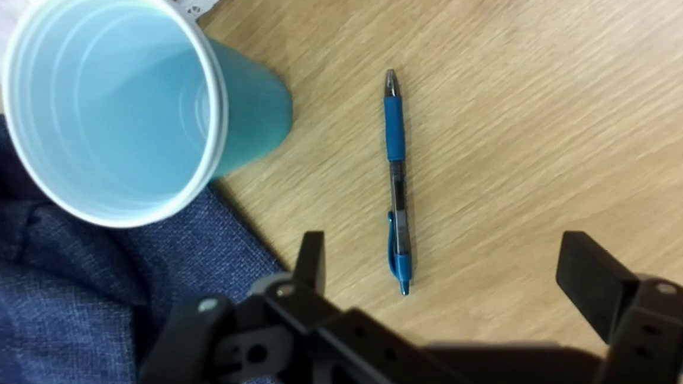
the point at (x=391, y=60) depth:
26.4 cm.
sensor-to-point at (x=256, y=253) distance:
29.8 cm.
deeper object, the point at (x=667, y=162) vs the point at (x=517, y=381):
The point at (x=667, y=162).
